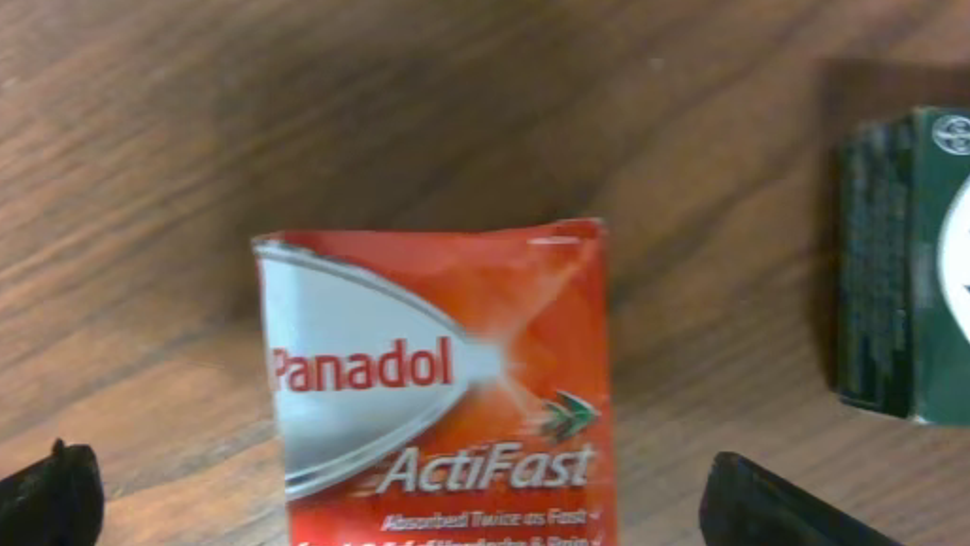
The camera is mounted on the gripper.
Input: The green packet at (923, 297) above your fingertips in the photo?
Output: Yes.
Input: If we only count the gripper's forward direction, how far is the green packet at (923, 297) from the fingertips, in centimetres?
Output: 3.4 cm.
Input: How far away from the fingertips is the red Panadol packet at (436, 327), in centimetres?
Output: 3.3 cm.
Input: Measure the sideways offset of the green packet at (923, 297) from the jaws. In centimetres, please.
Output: 10.1 cm to the right.
